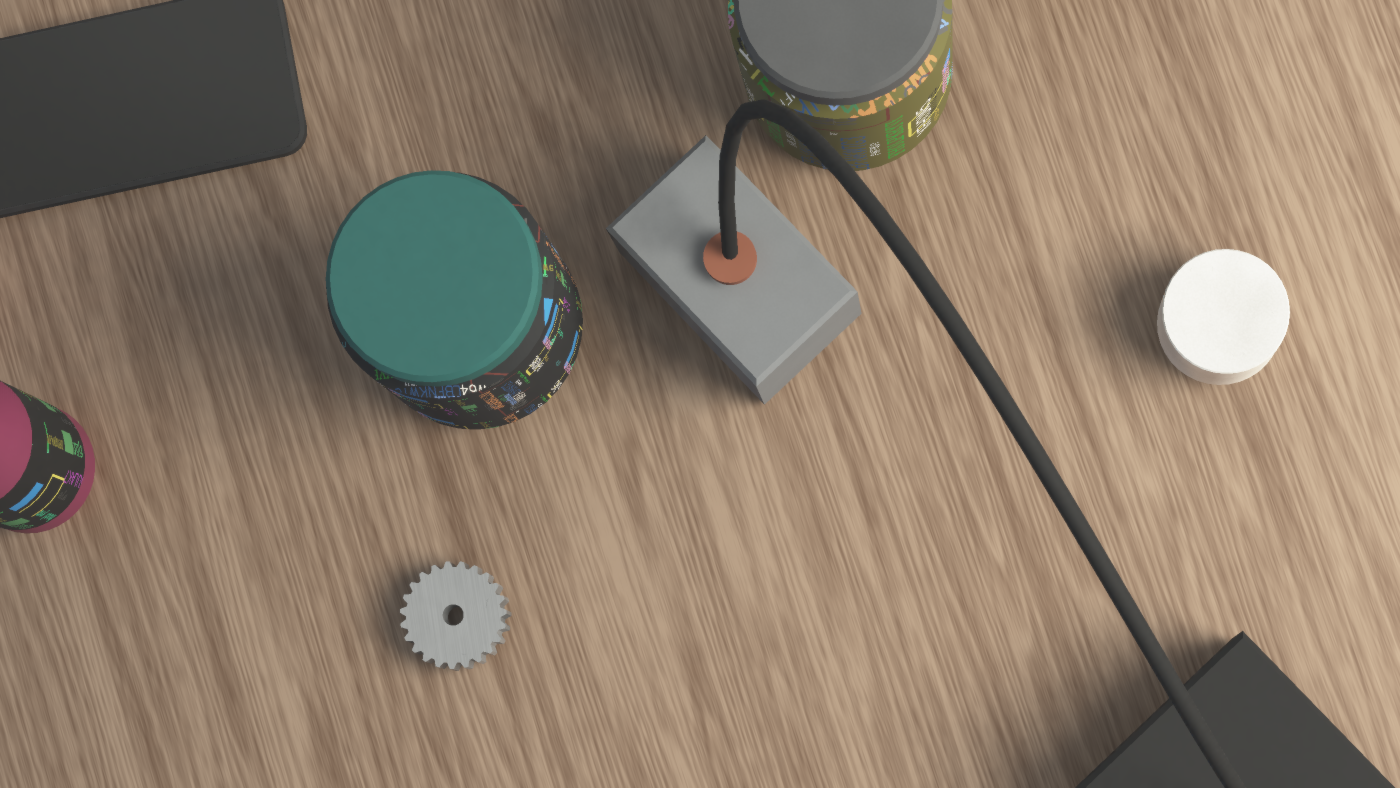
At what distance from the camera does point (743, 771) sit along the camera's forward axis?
1.218m

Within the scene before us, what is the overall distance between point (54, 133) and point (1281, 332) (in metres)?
0.498

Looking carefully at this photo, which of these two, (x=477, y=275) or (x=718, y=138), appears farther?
(x=718, y=138)

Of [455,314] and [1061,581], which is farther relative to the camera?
[1061,581]

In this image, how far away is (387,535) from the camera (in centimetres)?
124.3

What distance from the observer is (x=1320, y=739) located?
1.155 meters

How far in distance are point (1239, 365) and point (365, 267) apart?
33.5 cm

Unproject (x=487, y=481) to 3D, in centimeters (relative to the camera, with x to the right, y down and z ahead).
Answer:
(-8.5, 3.5, 124.3)

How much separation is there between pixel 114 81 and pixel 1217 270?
0.451 meters

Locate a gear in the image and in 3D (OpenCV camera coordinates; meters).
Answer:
(437, 607), at (-0.103, 0.084, 1.224)

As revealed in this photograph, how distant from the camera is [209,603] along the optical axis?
1245 mm

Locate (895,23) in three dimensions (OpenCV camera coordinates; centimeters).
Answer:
(7.1, -13.5, 113.4)

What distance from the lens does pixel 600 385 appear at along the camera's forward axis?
124.4cm

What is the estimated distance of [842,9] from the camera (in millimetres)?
1136

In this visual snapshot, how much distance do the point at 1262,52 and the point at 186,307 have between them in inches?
17.49

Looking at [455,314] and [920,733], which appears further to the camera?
[920,733]

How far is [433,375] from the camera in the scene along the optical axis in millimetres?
1132

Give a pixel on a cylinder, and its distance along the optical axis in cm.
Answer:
[1223, 316], 119.7 cm

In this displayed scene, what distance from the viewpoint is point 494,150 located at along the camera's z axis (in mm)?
1261
